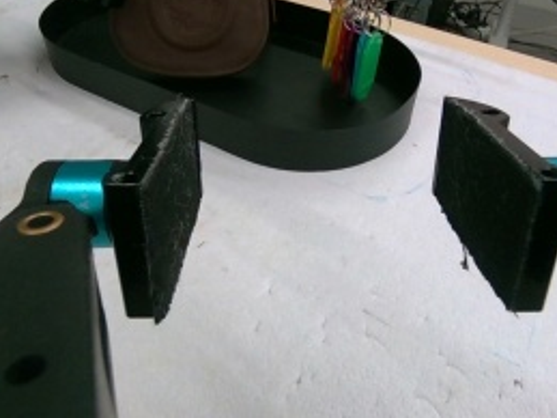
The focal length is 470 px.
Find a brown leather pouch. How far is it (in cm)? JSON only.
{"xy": [192, 18], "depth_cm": 30.7}
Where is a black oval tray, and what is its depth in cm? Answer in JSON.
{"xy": [280, 100], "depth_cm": 32.5}
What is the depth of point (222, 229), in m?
0.237
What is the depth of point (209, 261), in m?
0.222
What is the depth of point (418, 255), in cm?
22.8
